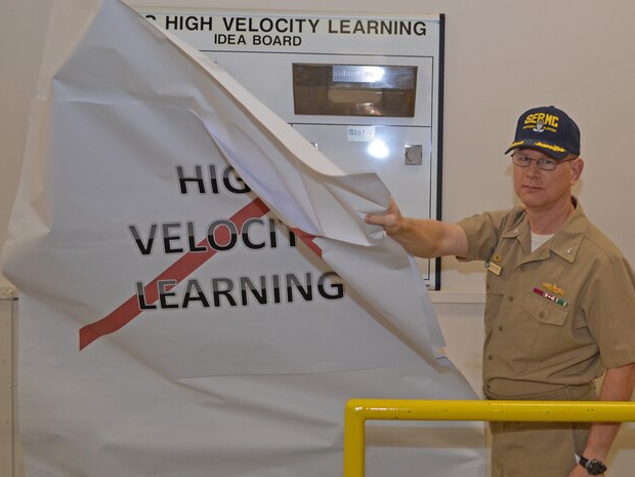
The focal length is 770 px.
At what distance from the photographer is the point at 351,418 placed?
68.6 inches

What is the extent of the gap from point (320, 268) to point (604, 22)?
1986mm

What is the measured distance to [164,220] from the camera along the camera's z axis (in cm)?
187

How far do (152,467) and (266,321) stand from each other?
47 centimetres

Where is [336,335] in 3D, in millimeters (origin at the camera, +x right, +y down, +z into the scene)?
(48, 244, 1928)

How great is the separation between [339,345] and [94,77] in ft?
2.87

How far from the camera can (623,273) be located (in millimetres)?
1946

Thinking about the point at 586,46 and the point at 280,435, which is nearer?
the point at 280,435

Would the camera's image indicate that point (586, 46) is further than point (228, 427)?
Yes

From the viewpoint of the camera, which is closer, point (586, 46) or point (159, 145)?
point (159, 145)

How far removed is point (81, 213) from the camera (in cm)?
183

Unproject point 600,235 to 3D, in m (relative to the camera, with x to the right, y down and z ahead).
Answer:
(0.76, -0.01, 2.05)

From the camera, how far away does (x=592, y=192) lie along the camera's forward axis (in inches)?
127

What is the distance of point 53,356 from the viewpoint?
1.89 meters

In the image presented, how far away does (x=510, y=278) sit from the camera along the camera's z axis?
84.7 inches

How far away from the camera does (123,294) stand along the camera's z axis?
188 centimetres

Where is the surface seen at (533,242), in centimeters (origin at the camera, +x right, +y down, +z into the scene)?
(60, 1, 212)

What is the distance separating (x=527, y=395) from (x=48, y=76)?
1.46 meters

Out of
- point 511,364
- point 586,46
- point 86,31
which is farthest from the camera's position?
point 586,46

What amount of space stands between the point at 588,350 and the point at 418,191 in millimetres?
1304

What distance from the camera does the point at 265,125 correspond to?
68.5 inches

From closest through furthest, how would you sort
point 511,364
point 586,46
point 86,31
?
1. point 86,31
2. point 511,364
3. point 586,46

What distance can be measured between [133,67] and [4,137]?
5.48 feet
